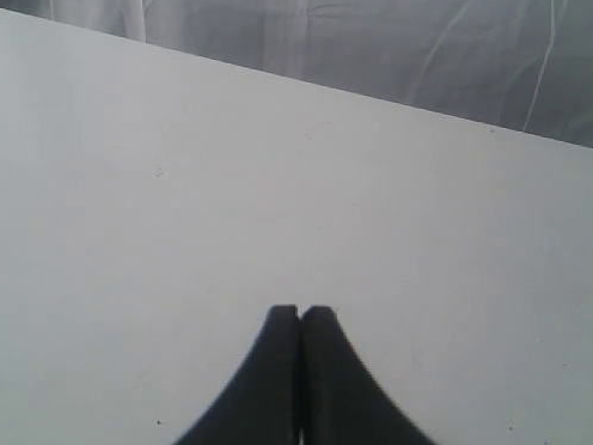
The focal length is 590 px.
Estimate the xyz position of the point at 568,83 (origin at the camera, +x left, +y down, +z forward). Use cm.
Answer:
(-34.1, -17.5, 73.7)

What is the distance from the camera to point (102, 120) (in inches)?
22.55

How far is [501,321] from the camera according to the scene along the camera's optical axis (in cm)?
39.9

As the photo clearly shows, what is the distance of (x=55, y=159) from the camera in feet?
1.639

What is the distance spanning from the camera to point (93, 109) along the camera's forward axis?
1.928 ft

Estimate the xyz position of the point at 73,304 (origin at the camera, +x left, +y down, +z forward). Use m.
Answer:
(0.137, 0.050, 0.366)

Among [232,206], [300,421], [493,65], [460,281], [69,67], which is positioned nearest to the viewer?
[300,421]

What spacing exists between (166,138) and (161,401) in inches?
11.83

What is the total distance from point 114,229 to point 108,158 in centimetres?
10.5

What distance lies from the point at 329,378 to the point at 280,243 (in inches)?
13.90

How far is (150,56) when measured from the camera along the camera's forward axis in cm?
72.8

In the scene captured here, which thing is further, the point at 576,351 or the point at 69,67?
the point at 69,67

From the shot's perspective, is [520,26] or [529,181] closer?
[529,181]

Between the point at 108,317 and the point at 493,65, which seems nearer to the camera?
the point at 108,317

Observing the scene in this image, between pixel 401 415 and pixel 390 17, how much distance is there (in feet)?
2.497

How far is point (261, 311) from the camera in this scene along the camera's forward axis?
38.0 cm

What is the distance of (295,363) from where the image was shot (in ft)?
0.306

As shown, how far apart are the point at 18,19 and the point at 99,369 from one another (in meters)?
0.629

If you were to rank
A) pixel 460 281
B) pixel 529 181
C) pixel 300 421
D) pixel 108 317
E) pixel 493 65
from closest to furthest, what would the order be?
pixel 300 421 < pixel 108 317 < pixel 460 281 < pixel 529 181 < pixel 493 65

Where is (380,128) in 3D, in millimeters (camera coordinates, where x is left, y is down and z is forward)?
(-91, -101, 631)

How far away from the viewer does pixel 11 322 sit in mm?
349

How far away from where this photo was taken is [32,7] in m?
0.924

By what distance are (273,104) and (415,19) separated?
25.2 centimetres
